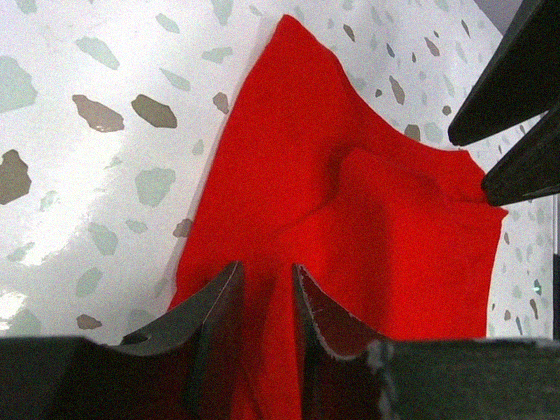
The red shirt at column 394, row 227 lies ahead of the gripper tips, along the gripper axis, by two centimetres.
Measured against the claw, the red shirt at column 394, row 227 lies right.
